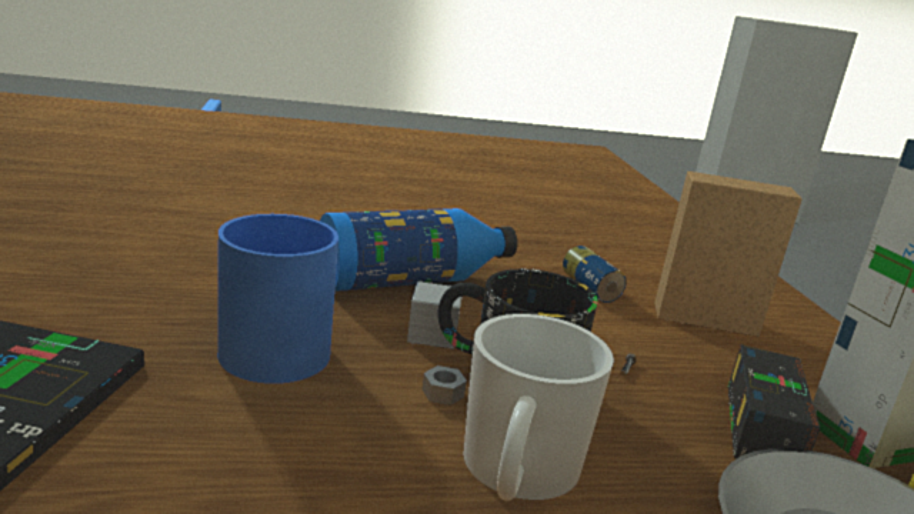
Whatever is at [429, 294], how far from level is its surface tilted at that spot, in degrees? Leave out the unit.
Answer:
1
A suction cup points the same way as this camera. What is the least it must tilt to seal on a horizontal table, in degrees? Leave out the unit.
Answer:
68
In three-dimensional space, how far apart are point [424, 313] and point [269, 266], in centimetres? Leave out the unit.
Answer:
13.9
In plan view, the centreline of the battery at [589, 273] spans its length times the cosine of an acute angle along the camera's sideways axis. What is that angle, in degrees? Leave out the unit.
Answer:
67
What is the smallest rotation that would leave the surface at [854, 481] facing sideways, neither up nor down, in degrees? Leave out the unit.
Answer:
54
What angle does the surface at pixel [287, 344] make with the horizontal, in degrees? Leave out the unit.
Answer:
90
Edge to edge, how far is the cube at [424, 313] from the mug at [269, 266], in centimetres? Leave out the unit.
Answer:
6.1
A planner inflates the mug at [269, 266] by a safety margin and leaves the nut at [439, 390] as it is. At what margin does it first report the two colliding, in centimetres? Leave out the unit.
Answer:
7.1
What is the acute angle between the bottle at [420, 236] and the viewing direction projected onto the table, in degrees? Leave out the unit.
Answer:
61
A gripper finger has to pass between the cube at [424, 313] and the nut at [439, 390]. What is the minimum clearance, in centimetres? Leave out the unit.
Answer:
5.1
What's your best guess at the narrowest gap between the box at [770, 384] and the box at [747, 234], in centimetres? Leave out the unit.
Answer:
10.5
